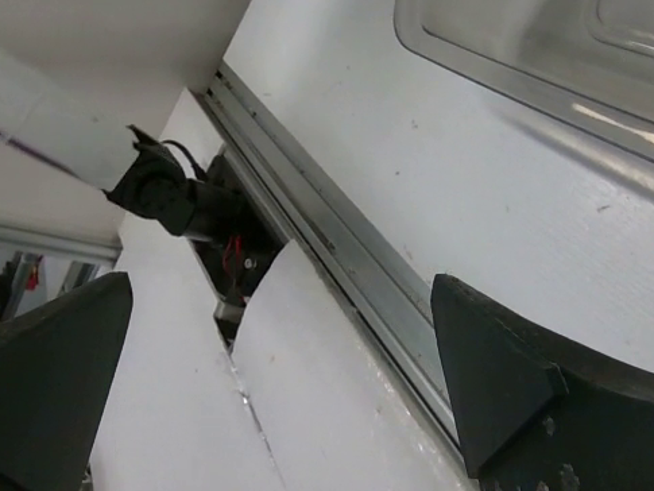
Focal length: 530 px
The depth of the surface at x=479, y=379 exceeds that of the surface at x=556, y=352 by 0.022 metres.
The distance from the camera to the surface at x=337, y=242 comes out to 0.470 metres.
The camera depth at the surface at x=119, y=198 is 0.481 metres.
From the surface at x=425, y=372 to the surface at x=337, y=242 it is 0.144 metres.
Between the surface at x=471, y=250 and the surface at x=92, y=460, the lens is nearest to the surface at x=471, y=250.
In this image, the depth of the surface at x=425, y=372 is roughly 0.374 metres.
